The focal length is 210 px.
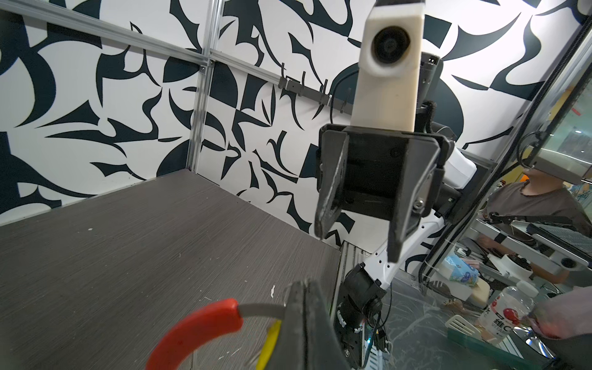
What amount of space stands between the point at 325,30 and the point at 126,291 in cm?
81.5

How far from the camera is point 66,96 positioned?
1.573 ft

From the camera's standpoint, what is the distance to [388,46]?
5.14 inches

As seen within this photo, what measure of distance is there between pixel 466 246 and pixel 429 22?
1.101 metres

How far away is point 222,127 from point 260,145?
0.595 ft

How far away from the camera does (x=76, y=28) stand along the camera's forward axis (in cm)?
43.0

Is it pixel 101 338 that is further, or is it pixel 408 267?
pixel 408 267

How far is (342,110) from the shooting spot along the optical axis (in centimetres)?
67.1

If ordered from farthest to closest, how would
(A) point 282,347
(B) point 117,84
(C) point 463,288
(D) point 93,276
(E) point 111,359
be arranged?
(C) point 463,288
(B) point 117,84
(D) point 93,276
(E) point 111,359
(A) point 282,347

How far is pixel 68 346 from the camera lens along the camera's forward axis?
12.59 inches

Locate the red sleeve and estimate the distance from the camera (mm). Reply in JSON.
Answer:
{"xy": [198, 330], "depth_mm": 103}

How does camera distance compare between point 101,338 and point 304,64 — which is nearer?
point 101,338

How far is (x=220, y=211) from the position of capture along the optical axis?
71.6cm

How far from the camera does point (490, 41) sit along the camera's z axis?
0.555 metres

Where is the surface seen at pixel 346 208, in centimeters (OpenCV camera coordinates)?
(3.8, 2.6, 18.3)

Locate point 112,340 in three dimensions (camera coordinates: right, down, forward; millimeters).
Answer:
(-317, 253, 342)

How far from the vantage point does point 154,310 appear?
398mm

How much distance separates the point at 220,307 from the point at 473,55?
790 millimetres
